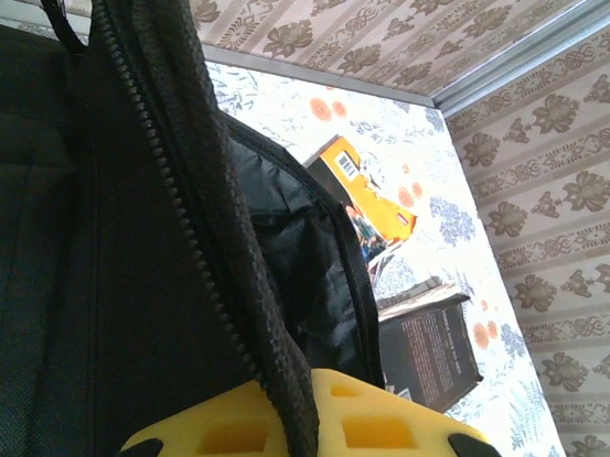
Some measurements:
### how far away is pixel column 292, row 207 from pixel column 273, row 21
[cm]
29.5

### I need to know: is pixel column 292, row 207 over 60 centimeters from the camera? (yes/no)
no

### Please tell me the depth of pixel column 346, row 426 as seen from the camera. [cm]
7.0

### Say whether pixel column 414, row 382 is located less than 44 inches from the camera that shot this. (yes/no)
yes

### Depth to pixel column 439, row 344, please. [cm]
54.8

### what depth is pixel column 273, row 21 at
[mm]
500

